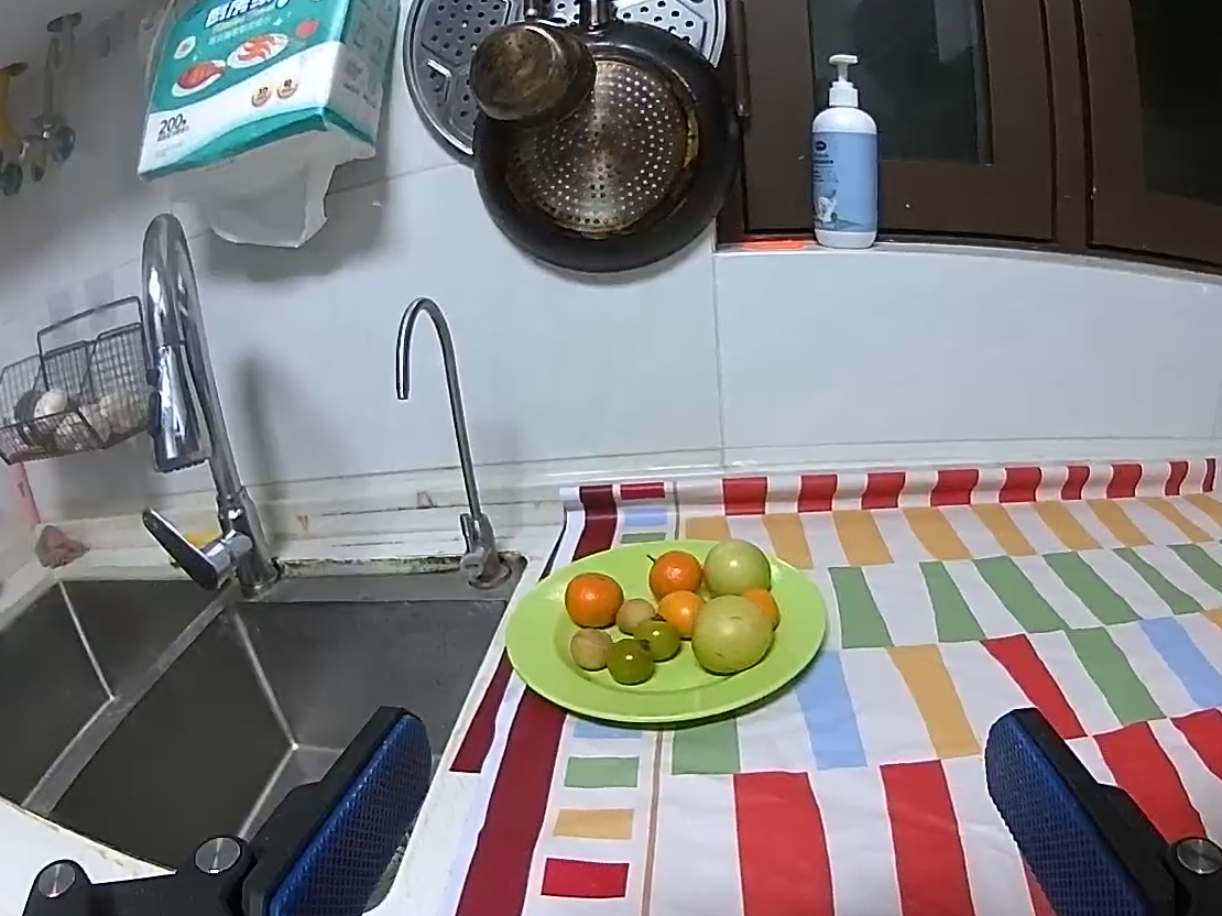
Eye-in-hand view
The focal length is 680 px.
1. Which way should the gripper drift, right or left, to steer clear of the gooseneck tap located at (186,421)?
right
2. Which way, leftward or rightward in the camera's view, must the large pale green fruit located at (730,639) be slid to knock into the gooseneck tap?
leftward
